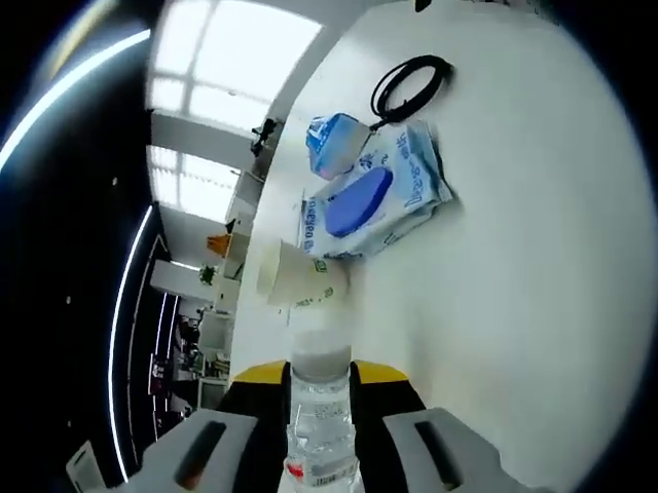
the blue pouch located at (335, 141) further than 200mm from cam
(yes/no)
Yes.

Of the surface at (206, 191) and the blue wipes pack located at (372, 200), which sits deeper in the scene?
The surface at (206, 191), I'd say.

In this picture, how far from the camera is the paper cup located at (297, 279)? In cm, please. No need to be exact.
It's about 20cm away.

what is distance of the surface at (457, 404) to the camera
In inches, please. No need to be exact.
The surface at (457, 404) sits about 4in away.

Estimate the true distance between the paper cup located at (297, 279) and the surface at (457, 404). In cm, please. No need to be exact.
Estimated: 17cm.

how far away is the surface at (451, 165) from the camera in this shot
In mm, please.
149mm or so.

